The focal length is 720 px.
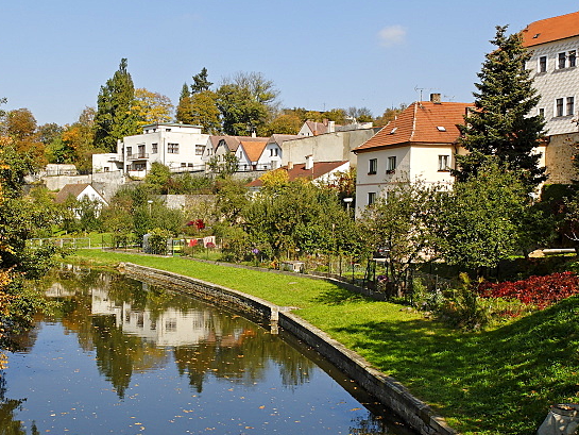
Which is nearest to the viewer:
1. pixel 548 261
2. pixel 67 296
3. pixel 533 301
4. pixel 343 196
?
pixel 533 301

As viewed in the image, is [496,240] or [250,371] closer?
[250,371]

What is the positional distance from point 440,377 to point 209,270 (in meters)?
23.9

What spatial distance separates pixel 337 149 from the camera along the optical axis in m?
69.3

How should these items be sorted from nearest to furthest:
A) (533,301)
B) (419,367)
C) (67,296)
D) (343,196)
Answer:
(419,367)
(533,301)
(67,296)
(343,196)

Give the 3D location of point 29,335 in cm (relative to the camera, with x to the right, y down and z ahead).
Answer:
(-871, 394, 2296)

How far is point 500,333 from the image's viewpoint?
57.2ft

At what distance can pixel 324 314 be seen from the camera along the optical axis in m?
23.7

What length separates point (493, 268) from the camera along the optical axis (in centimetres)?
2346

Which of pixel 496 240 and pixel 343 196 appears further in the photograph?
pixel 343 196

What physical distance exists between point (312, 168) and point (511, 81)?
30.6 metres

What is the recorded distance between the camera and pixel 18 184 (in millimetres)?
20482

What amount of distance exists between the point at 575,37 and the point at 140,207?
29.7 metres

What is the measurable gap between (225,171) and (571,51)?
35.4 metres

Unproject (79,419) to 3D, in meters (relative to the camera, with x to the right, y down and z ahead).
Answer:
(-4.20, 4.05, 13.75)

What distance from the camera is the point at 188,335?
23.3m

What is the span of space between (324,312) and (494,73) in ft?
53.3

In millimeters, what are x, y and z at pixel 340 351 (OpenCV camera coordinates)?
(1278, 3413, 18333)

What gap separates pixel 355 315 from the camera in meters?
22.8

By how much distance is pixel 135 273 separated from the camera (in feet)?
140

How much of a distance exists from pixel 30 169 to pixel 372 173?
80.1 feet

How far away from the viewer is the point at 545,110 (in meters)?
43.8

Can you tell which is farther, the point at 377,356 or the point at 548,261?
the point at 548,261
